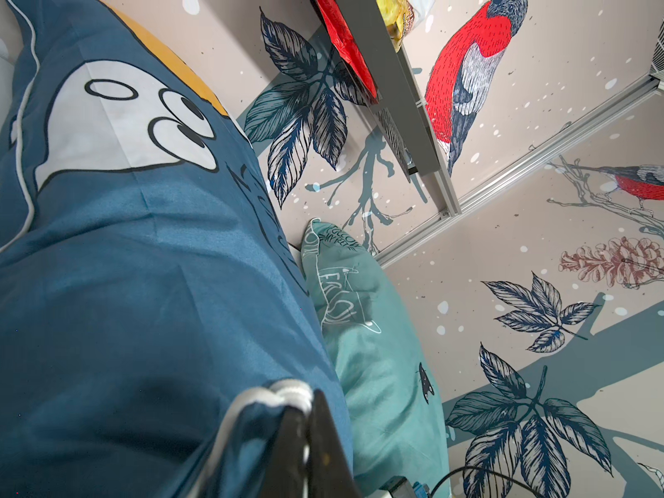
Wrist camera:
Of the point at (561, 234) and the point at (417, 230), the one with the larger depth is the point at (417, 230).
The range from the camera to the point at (513, 49) is 61.8 cm.
Of the point at (595, 80) and the point at (175, 99), nearest the camera position is the point at (175, 99).
From where the picture was taken, the point at (249, 26) is about 41.2 cm away.
The picture puts the point at (79, 34) at a depth of 21.9 cm.
The distance separating the point at (249, 26) and the point at (561, 234) is roughly 83.9 cm.
